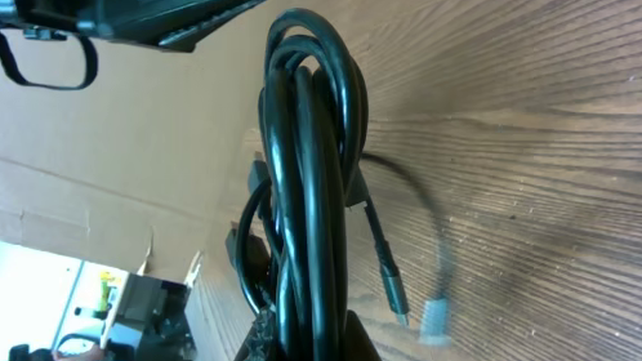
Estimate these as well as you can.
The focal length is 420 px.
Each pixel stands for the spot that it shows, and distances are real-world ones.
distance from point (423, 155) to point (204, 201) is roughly 668 millimeters
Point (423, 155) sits 357 millimeters from the camera.
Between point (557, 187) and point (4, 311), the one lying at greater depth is point (4, 311).
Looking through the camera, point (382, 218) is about 381 millimeters away.
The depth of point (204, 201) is 925 millimeters.
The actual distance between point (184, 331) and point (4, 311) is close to 1353 millimeters.
